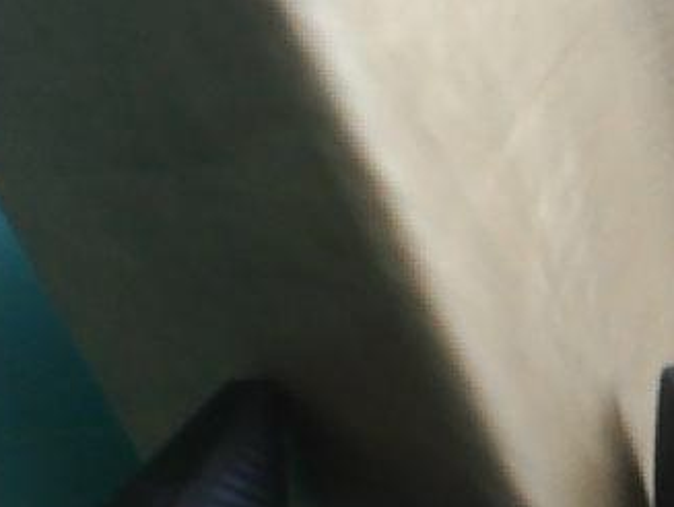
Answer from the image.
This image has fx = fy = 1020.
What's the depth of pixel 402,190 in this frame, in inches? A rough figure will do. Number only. 4
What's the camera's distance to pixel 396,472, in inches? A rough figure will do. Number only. 4
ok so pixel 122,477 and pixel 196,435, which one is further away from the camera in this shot pixel 122,477
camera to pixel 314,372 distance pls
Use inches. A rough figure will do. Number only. 4
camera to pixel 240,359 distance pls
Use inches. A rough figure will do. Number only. 5
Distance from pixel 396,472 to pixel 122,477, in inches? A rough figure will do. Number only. 8
